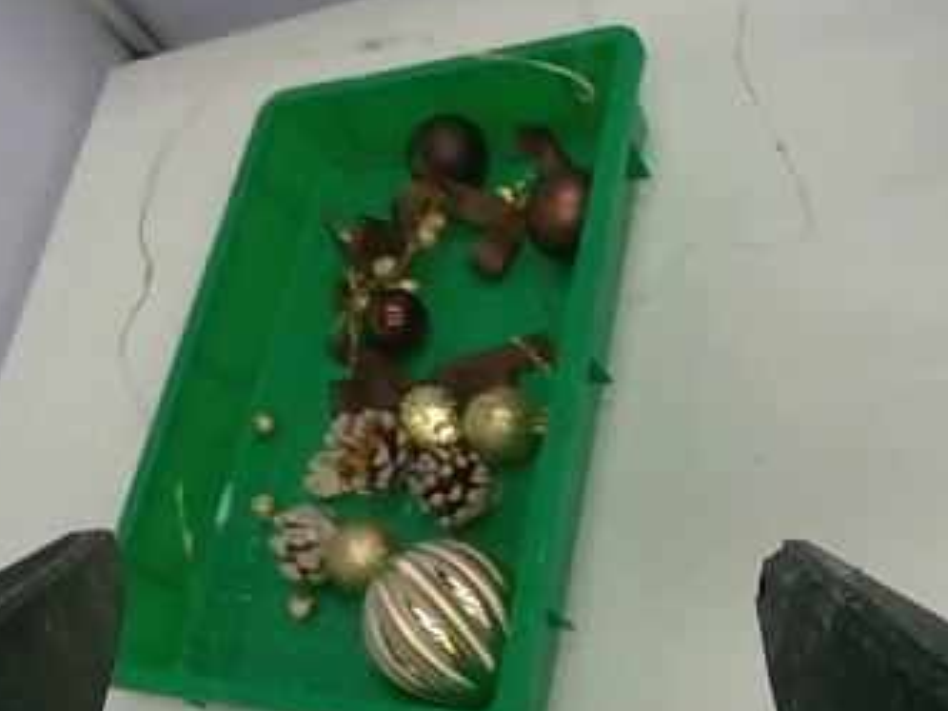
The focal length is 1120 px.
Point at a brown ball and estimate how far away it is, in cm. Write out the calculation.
Pixel: (561, 198)
Edges: (547, 255), (564, 168)
Span in the image = √((564 − 547)² + (255 − 168)²) = 89 px
True span ≈ 4.5 cm
Distance from the camera = focal length × true span / span in the image = 1120 × 4.5 / 89 = 56.6 cm
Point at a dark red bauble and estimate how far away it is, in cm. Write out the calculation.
Pixel: (446, 152)
Edges: (409, 149), (486, 149)
Span in the image = 486 − 409 = 77 px
True span ≈ 4.4 cm
Distance from the camera = focal length × true span / span in the image = 1120 × 4.4 / 77 = 64.0 cm
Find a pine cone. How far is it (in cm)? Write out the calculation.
Pixel: (364, 455)
Edges: (356, 412), (356, 492)
Span in the image = 492 − 412 = 80 px
True span ≈ 4.2 cm
Distance from the camera = focal length × true span / span in the image = 1120 × 4.2 / 80 = 58.8 cm
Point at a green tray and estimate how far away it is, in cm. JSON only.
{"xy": [212, 632], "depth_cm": 60.0}
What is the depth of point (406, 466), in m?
0.566
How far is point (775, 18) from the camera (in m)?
0.617
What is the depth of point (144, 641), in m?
0.585
